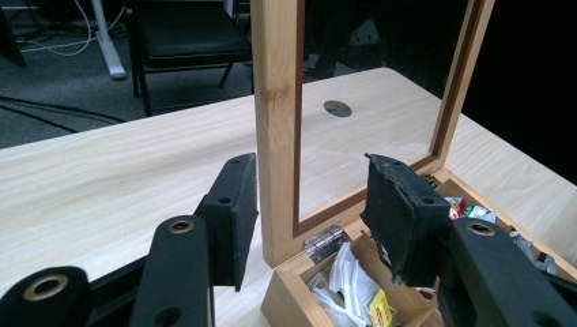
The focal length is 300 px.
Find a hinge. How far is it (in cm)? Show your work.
Location: (323, 243)
Opposite edges: (319, 233), (331, 252)
Apparent size = sqrt((331 - 319)^2 + (252 - 233)^2) = 22 px
Real size: about 1.7 cm
Depth = focal length * real size / apparent size = 300 * 1.7 / 22 = 23.2 cm
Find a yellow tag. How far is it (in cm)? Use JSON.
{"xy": [377, 304], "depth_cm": 20.6}
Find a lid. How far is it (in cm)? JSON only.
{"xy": [334, 119], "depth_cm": 19.1}
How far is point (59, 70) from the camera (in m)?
1.453
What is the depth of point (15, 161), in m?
0.306
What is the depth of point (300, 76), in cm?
15.2
